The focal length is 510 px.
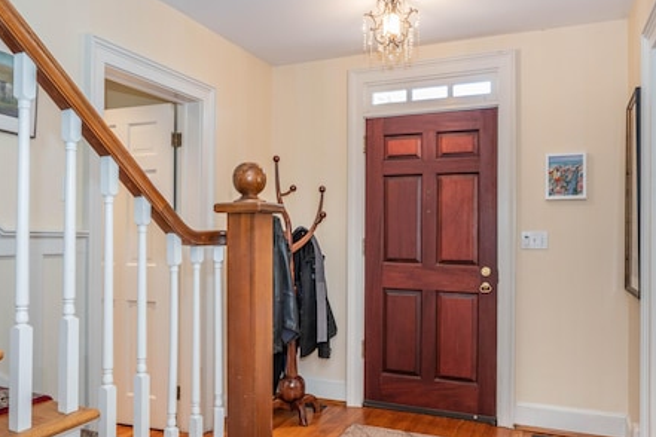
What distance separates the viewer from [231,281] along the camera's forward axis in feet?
5.90

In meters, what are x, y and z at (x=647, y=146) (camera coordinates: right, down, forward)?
(1.36, -0.31, 2.19)

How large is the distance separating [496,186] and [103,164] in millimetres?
2503

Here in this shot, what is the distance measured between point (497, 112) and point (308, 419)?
7.56ft

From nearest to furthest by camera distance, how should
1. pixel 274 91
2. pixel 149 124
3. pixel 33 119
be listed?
pixel 33 119 → pixel 149 124 → pixel 274 91

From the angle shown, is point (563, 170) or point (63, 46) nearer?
point (63, 46)

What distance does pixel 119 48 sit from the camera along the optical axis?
2.51 metres

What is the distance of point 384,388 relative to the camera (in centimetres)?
347

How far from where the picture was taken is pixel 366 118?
3596 mm

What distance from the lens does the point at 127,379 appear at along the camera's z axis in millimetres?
3119

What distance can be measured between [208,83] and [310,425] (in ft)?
7.30

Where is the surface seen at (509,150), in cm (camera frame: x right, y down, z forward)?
(114, -42, 321)

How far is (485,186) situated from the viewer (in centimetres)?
328

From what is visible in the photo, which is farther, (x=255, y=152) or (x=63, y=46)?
(x=255, y=152)

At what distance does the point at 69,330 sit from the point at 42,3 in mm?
1617

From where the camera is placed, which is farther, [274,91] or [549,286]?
[274,91]

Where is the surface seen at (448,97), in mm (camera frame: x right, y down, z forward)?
(795, -798, 3390)

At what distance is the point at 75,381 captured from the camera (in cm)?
124

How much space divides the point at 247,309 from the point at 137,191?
57 cm

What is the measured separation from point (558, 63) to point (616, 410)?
2.11 metres

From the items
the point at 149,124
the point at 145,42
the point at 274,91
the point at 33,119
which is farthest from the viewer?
the point at 274,91

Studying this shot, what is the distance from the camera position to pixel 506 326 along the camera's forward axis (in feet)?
10.5

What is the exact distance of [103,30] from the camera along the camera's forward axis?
2455mm
